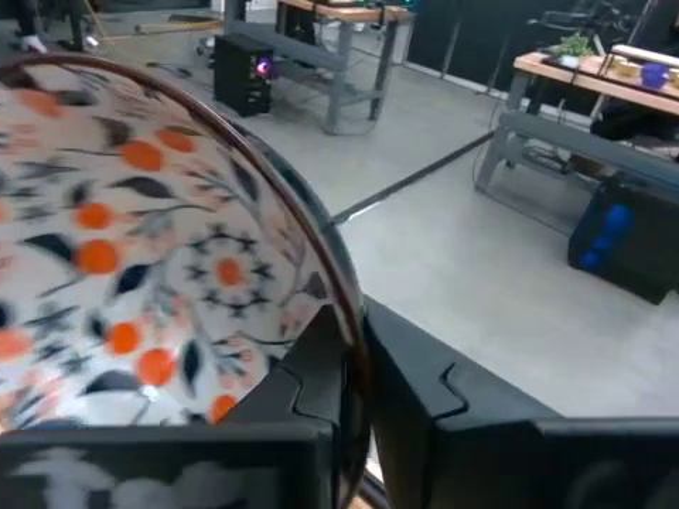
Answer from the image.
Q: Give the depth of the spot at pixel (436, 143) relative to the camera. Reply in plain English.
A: Seen from the camera, the spot at pixel (436, 143) lies at a depth of 3.84 m.
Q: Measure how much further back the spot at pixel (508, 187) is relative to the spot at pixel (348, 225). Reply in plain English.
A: From the camera, the spot at pixel (508, 187) is more distant than the spot at pixel (348, 225) by 0.70 m.
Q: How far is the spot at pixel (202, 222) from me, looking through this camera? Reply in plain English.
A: In camera coordinates, the spot at pixel (202, 222) has a depth of 0.15 m.
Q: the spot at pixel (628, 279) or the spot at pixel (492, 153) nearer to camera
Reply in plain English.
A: Of the spot at pixel (492, 153) and the spot at pixel (628, 279), the one nearer the lens is the spot at pixel (628, 279).
